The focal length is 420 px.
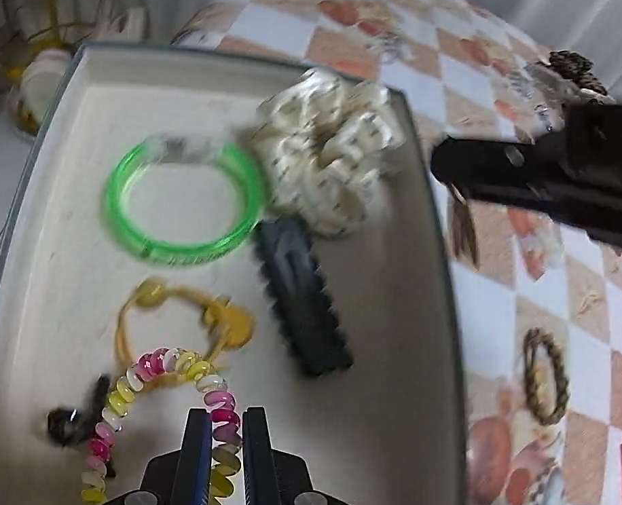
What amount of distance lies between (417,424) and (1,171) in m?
0.998

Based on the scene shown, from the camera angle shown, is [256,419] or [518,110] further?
[518,110]

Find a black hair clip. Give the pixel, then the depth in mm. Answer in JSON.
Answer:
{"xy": [302, 301], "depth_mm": 201}

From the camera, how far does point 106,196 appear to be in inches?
7.95

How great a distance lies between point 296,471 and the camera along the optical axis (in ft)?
0.284

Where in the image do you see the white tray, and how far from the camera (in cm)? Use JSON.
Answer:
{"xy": [434, 366], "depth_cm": 20.2}

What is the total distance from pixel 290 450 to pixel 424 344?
0.089 metres

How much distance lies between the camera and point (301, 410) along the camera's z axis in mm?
184

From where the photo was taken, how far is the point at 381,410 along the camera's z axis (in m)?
0.198

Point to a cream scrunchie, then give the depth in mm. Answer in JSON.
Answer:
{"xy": [326, 148], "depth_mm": 230}

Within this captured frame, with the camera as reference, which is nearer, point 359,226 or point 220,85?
point 359,226

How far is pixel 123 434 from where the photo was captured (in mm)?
152

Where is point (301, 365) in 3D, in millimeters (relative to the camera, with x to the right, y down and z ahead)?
(-4, 53, 192)

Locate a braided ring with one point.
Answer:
[546,372]

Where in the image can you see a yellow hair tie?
(183, 325)

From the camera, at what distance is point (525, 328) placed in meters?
0.260

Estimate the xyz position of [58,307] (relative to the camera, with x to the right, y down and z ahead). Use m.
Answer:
(-0.117, 0.023, 0.169)

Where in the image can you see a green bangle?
[187,203]

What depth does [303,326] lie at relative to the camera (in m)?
0.196

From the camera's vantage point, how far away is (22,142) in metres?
0.820

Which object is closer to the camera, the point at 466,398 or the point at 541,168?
the point at 541,168

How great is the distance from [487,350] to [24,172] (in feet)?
0.902

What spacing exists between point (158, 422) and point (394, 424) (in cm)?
11.6
